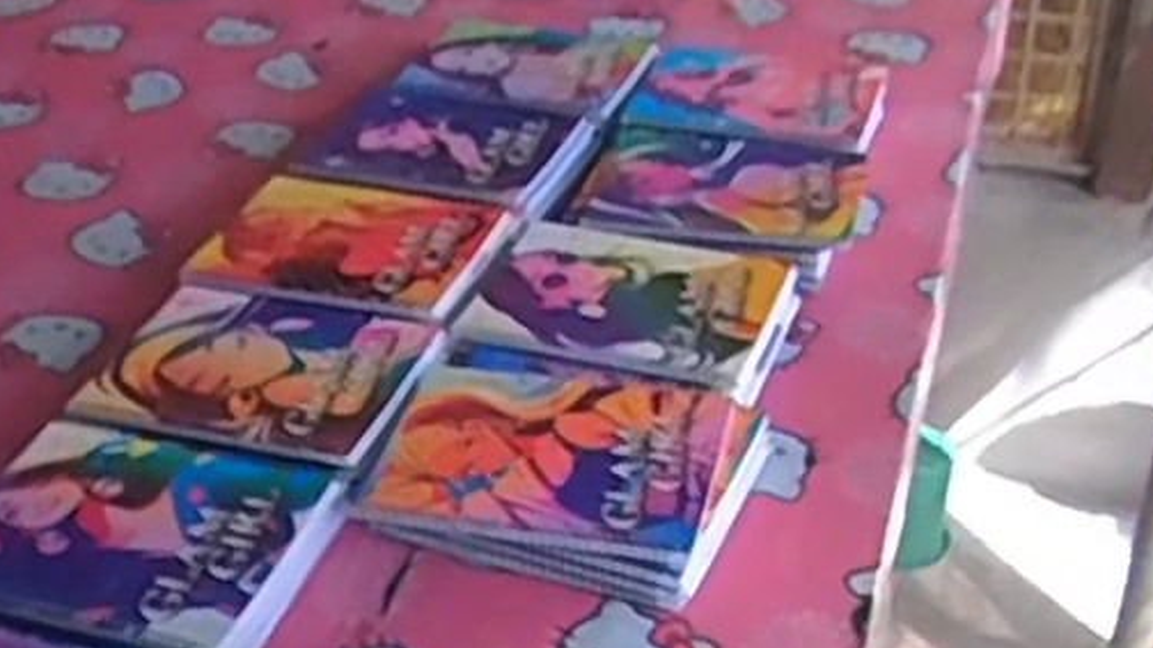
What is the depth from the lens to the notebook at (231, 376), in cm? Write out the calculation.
Opposite edges: (64, 412), (442, 337)
Real size parallel to the image plane ≈ 24.9 cm
Apparent size = √((442 - 64)² + (412 - 337)²) = 385 px
Focal length ≈ 1500 px
Depth = focal length · real size / apparent size = 1500 · 24.9 / 385 = 97.0 cm
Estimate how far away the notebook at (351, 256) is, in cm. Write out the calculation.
Opposite edges: (183, 277), (521, 221)
Real size parallel to the image plane ≈ 24.9 cm
Apparent size = √((521 - 183)² + (277 - 221)²) = 343 px
Depth = focal length · real size / apparent size = 1500 · 24.9 / 343 = 108.9 cm
